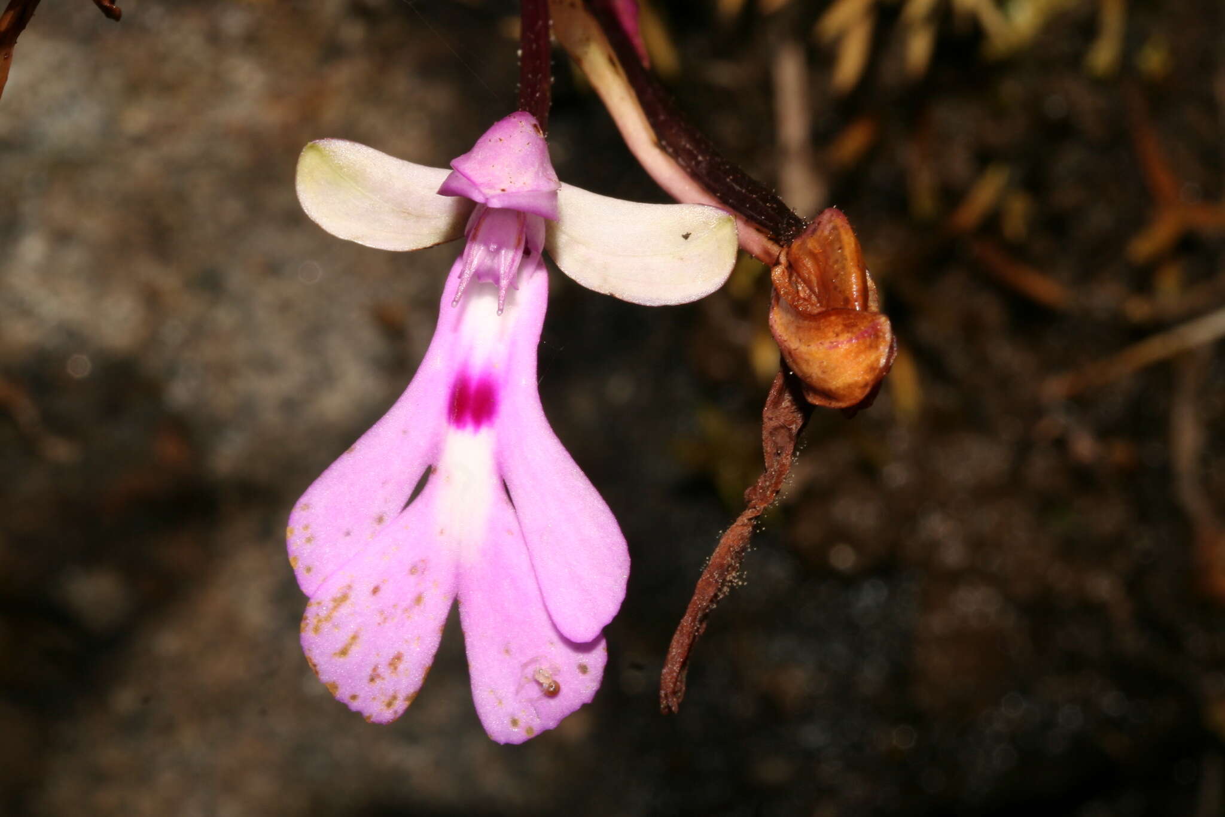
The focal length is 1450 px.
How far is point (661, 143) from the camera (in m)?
0.07
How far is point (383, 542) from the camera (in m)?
0.07
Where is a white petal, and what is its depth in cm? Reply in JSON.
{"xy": [641, 248], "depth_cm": 6.4}
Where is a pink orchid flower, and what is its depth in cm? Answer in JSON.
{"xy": [479, 436], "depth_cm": 7.0}
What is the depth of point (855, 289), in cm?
6.1
